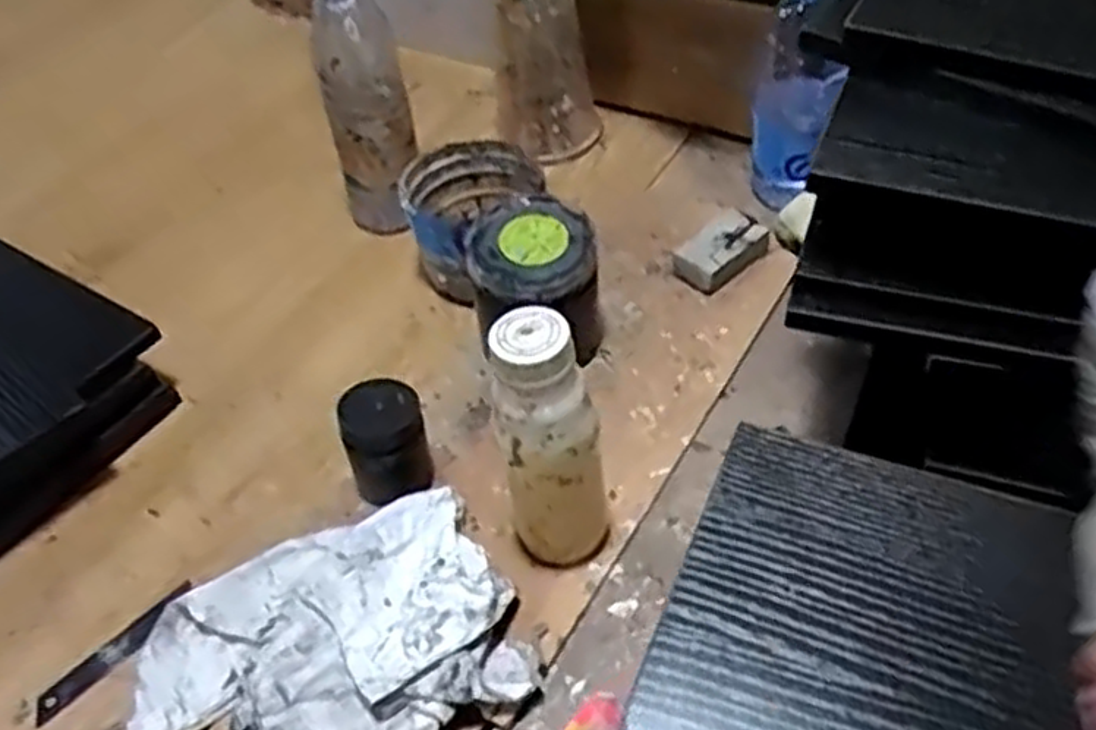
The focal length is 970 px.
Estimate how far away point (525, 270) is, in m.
0.619
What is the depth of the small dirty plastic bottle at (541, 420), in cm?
52.7
